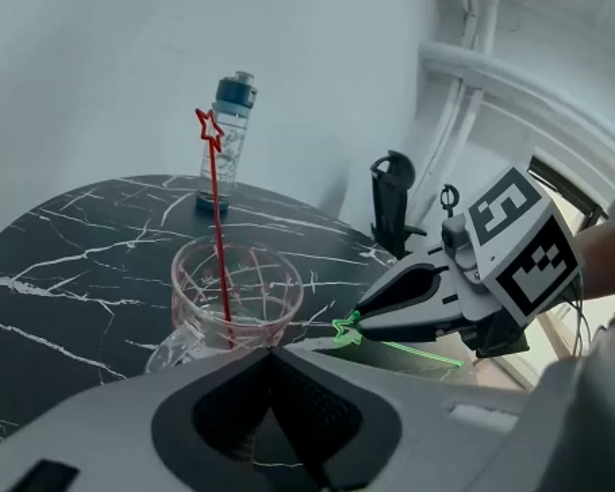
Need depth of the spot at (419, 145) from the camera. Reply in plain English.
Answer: The spot at (419, 145) is at a depth of 68.7 in.
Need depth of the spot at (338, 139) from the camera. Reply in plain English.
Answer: The spot at (338, 139) is at a depth of 43.9 in.
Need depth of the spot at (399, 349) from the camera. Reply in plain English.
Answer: The spot at (399, 349) is at a depth of 10.0 in.
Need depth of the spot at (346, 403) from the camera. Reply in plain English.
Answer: The spot at (346, 403) is at a depth of 2.2 in.
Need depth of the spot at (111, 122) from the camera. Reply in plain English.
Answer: The spot at (111, 122) is at a depth of 12.9 in.
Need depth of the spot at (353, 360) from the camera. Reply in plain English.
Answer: The spot at (353, 360) is at a depth of 8.3 in.
